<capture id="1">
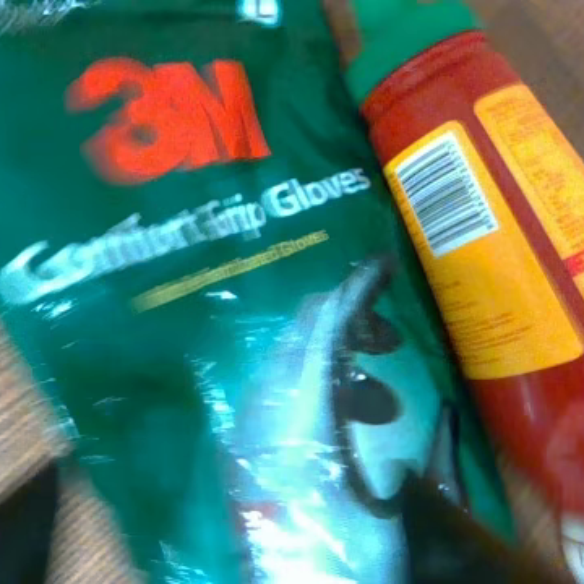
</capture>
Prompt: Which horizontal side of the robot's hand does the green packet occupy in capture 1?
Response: left

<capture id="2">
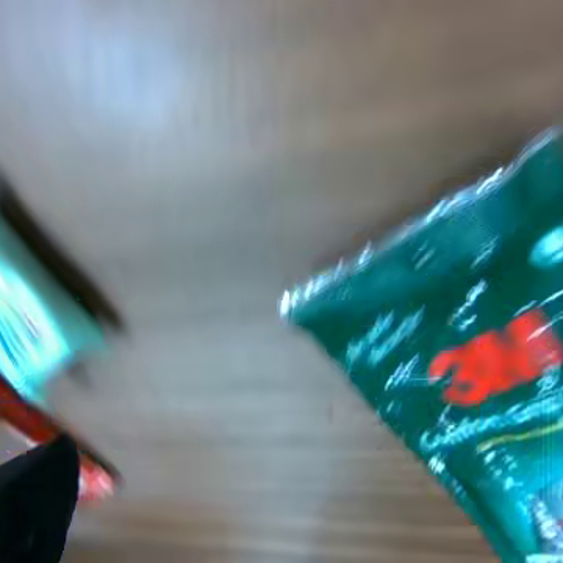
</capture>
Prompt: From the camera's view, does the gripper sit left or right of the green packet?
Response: left

